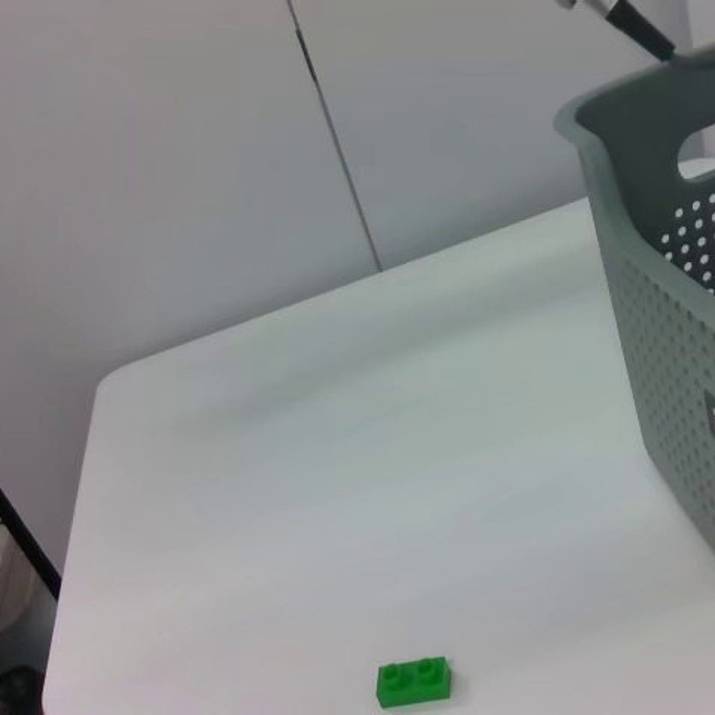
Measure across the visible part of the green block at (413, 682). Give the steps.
Actual size ≈ 3.3 cm
Endpoints: (378, 688), (451, 676)
Apparent size = √((451 − 378)² + (688 − 676)²) = 74 px
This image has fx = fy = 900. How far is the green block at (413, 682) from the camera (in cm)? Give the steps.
Distance from the camera = focal length × actual size ÷ apparent size = 900 × 3.3 ÷ 74 = 40.1 cm
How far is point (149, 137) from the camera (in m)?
0.741
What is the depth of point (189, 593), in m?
0.506
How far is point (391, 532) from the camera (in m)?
0.500
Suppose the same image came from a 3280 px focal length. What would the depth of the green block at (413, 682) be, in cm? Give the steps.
Distance from the camera = focal length × actual size ÷ apparent size = 3280 × 3.3 ÷ 74 = 146.3 cm
